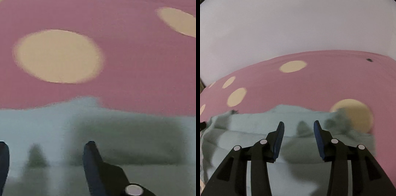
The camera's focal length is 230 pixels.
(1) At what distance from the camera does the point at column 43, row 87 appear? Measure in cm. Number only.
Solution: 23.6
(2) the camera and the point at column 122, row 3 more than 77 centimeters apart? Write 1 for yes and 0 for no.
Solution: 0
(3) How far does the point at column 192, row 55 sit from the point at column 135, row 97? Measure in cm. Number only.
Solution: 15.2
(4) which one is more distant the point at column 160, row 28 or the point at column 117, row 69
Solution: point at column 160, row 28
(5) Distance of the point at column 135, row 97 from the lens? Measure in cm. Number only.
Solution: 25.3
